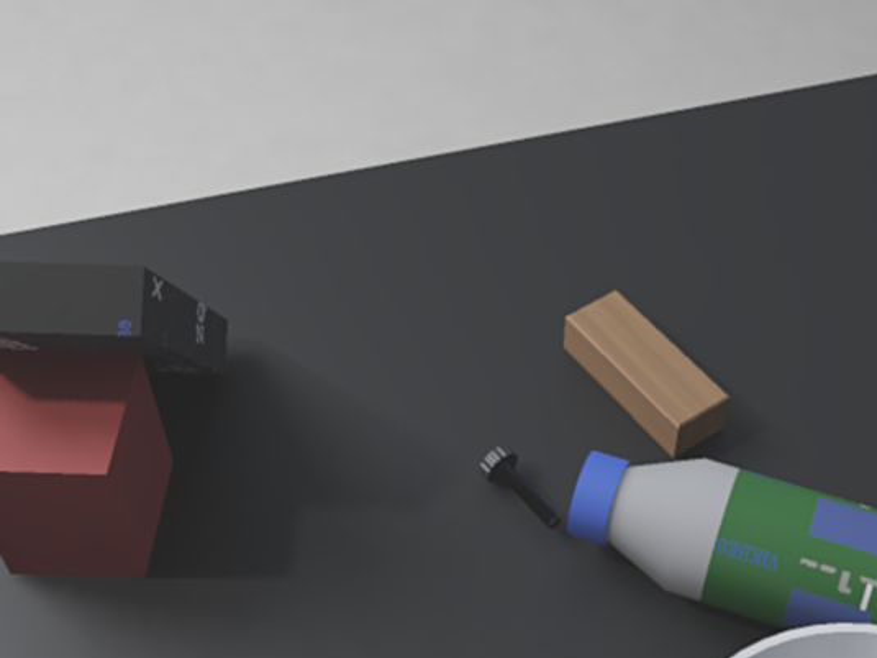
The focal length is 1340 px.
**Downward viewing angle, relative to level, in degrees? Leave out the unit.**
47

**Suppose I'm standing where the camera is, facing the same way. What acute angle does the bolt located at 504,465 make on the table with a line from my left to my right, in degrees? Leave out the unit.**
54

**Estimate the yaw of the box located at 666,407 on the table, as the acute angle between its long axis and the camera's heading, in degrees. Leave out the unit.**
32

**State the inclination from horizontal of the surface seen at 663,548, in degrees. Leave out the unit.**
65

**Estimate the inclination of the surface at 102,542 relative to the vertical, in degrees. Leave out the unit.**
0

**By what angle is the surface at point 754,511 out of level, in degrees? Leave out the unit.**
7

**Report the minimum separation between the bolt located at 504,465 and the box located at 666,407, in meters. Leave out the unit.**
0.051

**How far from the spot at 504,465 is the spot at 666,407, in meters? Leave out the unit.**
0.064

